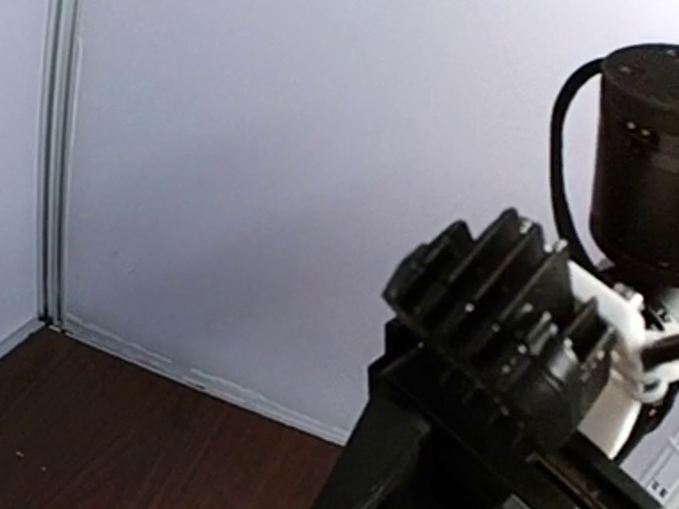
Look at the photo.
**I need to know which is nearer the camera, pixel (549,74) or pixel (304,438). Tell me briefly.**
Pixel (549,74).

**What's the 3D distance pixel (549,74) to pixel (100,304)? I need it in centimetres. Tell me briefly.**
My estimate is 65 centimetres.

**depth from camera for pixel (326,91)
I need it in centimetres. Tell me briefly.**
Its depth is about 63 centimetres.

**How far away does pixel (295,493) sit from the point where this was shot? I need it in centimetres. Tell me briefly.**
I'd say 62 centimetres.

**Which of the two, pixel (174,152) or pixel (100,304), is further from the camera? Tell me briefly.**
Pixel (100,304) is deeper.

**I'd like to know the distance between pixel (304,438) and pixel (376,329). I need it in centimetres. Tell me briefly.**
Straight line: 16 centimetres.

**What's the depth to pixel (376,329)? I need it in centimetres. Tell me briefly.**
Roughly 71 centimetres from the viewpoint.

